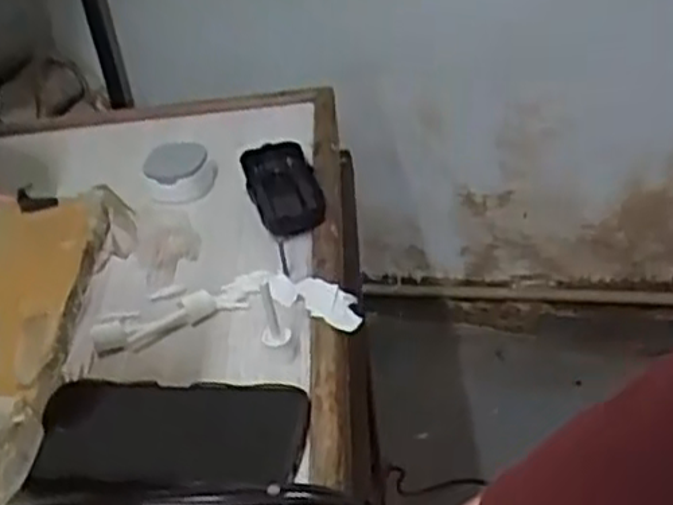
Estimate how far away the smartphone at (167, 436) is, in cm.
54.4
